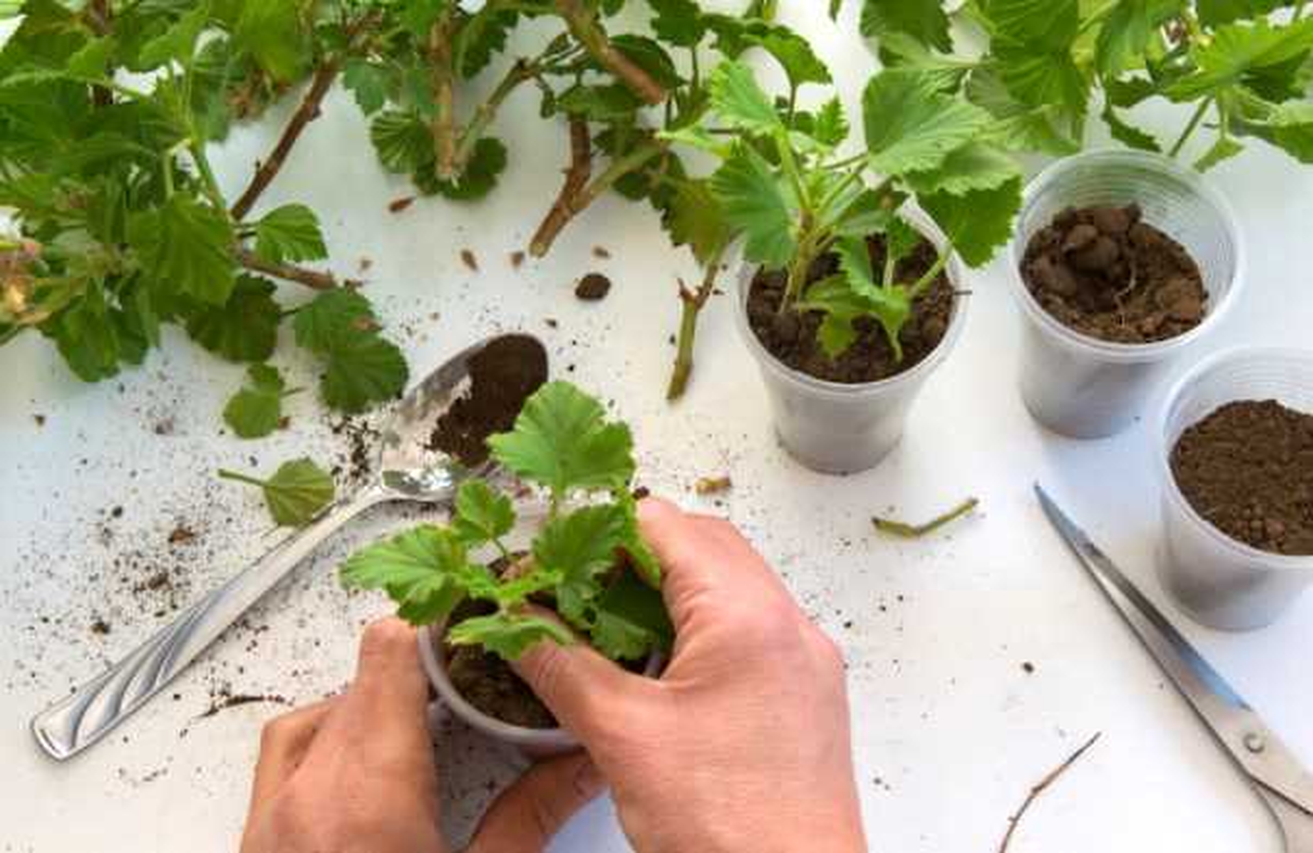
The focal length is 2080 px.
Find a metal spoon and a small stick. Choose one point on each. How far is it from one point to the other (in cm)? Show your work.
Metal spoon: at (281, 561), depth ~ 64.1 cm
Small stick: at (925, 526), depth ~ 65.1 cm
Offset in the image plane ~ 20.1 cm
Depth offset = 65.1 - 64.1 = 1.0 cm
Total distance = sqrt(offset in the image plane**2 + depth offset**2) = sqrt(20.1**2 + 1.0**2) = 20.1 cm
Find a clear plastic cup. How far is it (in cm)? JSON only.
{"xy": [1092, 363], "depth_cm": 62.4}
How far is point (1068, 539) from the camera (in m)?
0.644
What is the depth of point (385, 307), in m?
0.689
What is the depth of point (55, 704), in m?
0.636
